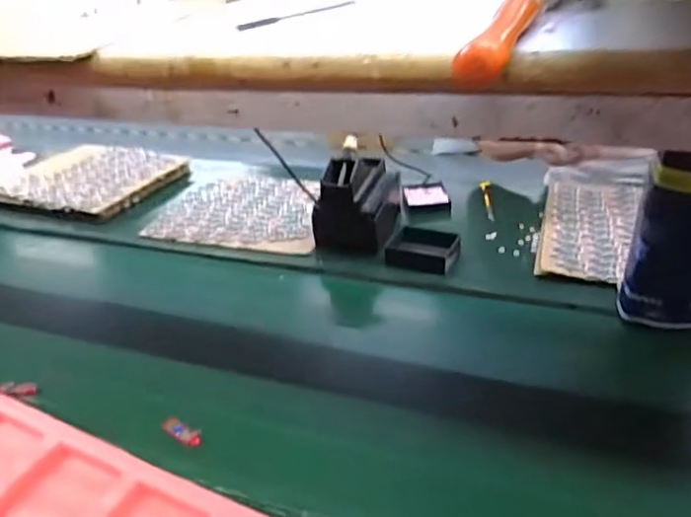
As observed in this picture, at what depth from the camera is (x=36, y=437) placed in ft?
1.97

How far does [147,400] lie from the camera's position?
69.1cm

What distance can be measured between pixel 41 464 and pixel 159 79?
1.461ft

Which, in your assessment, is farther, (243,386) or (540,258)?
(540,258)

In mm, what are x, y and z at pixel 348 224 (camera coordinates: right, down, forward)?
(6, -54, 897)

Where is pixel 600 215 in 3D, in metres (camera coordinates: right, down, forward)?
(0.444, -0.075, 0.976)

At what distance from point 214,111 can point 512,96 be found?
17.3 centimetres

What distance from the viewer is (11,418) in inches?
24.46

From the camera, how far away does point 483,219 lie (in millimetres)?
1022

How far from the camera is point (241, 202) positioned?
1.13m

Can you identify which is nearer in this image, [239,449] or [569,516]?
[569,516]

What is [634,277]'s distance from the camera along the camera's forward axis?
2.361 ft

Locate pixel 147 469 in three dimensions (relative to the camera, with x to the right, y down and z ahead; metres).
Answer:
(-0.199, 0.211, 0.563)

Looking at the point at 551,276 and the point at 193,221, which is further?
the point at 193,221

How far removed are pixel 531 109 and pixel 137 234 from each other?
0.94 meters

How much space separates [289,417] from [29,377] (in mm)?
379

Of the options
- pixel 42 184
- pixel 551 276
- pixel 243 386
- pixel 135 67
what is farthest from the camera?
pixel 42 184

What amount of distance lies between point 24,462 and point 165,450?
0.14 metres

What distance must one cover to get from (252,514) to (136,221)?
2.501ft

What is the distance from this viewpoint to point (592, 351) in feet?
2.55

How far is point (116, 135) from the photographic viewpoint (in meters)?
1.41

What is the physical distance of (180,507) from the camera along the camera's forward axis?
528 mm

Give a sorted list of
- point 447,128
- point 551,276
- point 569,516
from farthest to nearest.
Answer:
point 551,276, point 569,516, point 447,128
